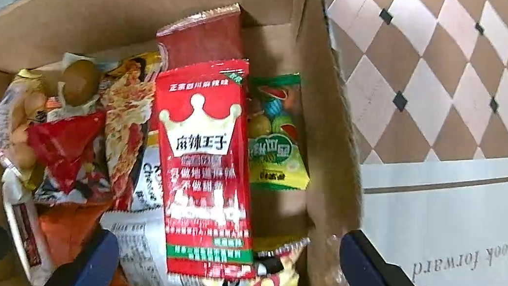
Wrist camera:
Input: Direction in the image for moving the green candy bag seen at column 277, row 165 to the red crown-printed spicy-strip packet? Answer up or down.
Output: up
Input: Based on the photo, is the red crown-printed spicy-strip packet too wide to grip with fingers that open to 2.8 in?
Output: no
